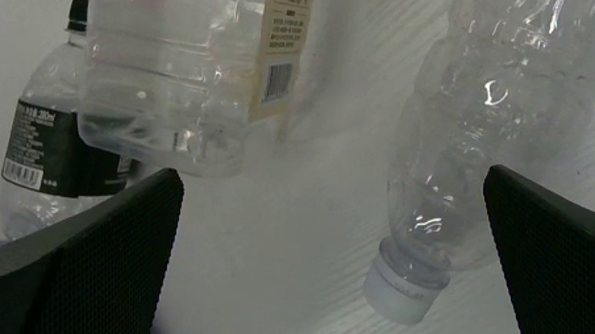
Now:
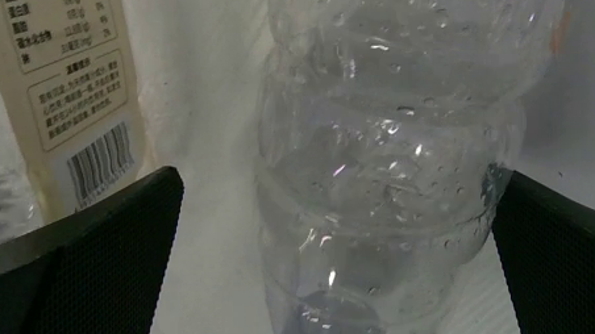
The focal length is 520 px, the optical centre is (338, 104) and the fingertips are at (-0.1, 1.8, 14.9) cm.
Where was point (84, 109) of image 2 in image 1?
[284, 41]
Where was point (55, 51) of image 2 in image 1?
out of view
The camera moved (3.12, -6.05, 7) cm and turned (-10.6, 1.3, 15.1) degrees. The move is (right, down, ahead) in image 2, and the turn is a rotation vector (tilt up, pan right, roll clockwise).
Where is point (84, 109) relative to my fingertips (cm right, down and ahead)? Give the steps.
Match in image 1: (284, 41)
Lens distortion: small
Corrected for the turn = (284, 41) rotated by (10.6, -1.3, -15.1) degrees = (242, -40)
Shift in x = 242 - 84 = 158 px
Pixels from centre = 242 - 338 = -96 px
Depth = (focal length * move right - pixels from centre * move ahead) / shift = (520 * 3.12 - (-96) * 7) / 158 = (1622.4 - (-672)) / 158 = 2294.4 / 158 = 14.5 cm
Right of the camera = (x - centre x) * depth / focal length = (84 - 338) * 14.5 / 520 = -7.1 cm
Down from the camera = (y - centre y) * depth / focal length = (109 - 104) * 14.5 / 520 = 0.1 cm
From the fingertips = (right, down, depth) - fingertips = (-7.1, 0.1, 14.5) - (-0.1, 1.8, 14.9) = (-7.0, -1.7, -0.4) cm
Between the fingers? no
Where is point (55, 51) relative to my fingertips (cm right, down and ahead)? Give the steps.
Match in image 1: out of view, so can't triangulate
Depth by eye: about 13.2 cm
Right of the camera = (x - centre x) * depth / focal length = (55 - 338) * 13.2 / 520 = -7.2 cm
Down from the camera = (y - centre y) * depth / focal length = (51 - 104) * 13.2 / 520 = -1.3 cm
From the fingertips = (right, down, depth) - fingertips = (-7.2, -1.3, 13.2) - (-0.1, 1.8, 14.9) = (-7.1, -3.1, -1.7) cm
Between the fingers? no
